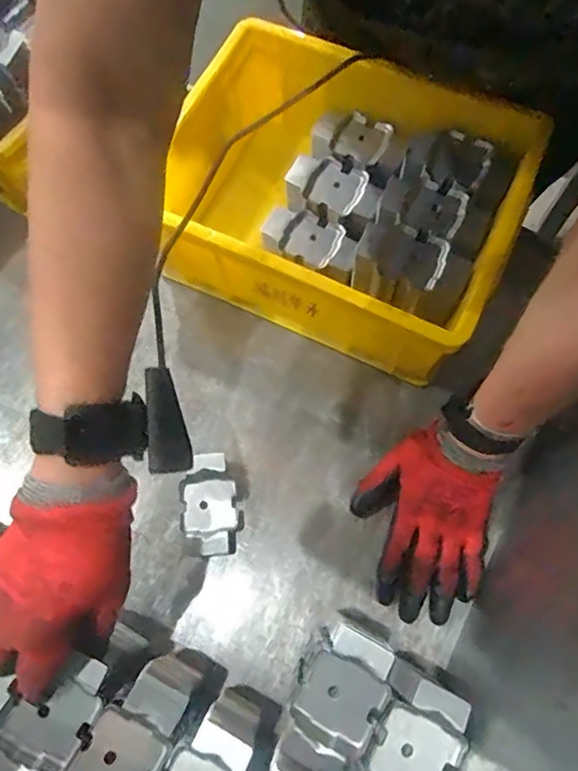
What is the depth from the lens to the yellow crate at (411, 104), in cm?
57.7
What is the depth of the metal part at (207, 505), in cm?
52.4
